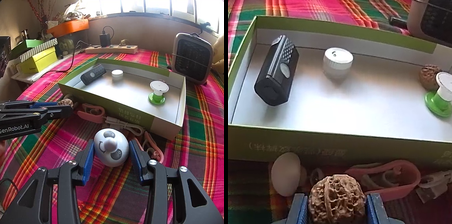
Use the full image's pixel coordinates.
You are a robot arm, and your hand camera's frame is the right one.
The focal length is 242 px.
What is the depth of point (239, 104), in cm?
17.8
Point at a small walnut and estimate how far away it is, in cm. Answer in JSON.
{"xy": [429, 76], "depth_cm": 23.2}
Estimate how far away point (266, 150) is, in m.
0.142
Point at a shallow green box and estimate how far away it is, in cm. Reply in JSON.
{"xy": [356, 147], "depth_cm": 14.6}
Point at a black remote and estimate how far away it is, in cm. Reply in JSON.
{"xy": [277, 70], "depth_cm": 17.4}
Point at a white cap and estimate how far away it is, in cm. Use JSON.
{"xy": [338, 62], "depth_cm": 20.7}
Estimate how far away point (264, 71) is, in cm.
16.9
